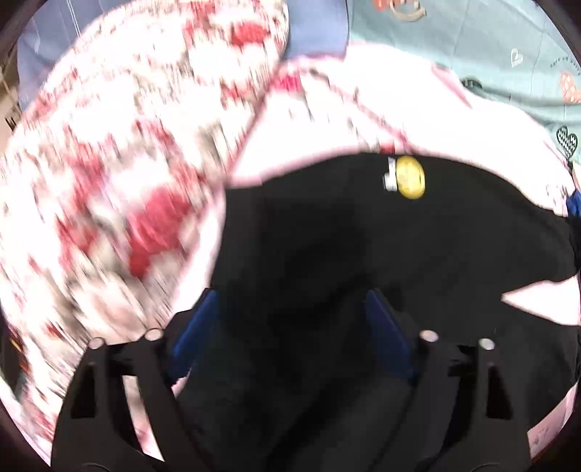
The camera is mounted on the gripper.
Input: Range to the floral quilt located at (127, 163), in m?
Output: Close to 0.130 meters.
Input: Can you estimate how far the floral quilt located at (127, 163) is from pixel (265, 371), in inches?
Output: I get 8.1 inches.
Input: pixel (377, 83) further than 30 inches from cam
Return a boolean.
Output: false
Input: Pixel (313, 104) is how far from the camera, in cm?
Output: About 28.1 centimeters from the camera.
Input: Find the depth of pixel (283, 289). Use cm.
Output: It's roughly 19.8 centimeters from the lens.
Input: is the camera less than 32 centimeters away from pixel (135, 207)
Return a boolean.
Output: true
